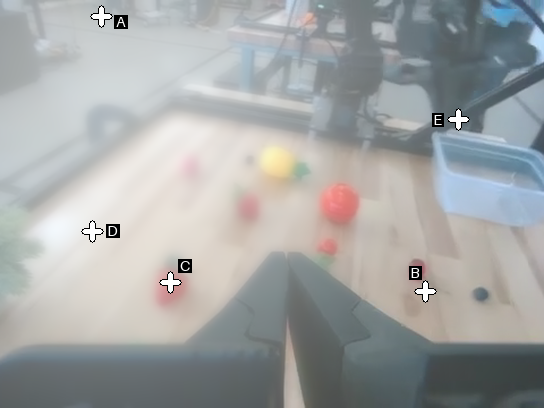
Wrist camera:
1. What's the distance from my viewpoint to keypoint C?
35.9 cm
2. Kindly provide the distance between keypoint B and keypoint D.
39.6 cm
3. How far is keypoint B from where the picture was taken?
41.5 cm
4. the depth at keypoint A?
522.7 cm
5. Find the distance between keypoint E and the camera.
65.4 cm
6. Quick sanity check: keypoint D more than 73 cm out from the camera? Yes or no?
No
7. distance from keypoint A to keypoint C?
610.0 cm
